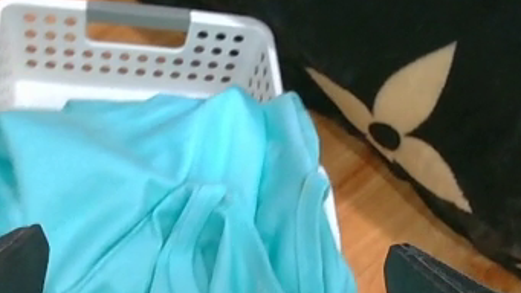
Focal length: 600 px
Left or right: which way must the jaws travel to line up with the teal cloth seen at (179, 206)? left
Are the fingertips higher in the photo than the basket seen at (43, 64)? no
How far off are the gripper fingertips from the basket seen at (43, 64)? 38.1 cm
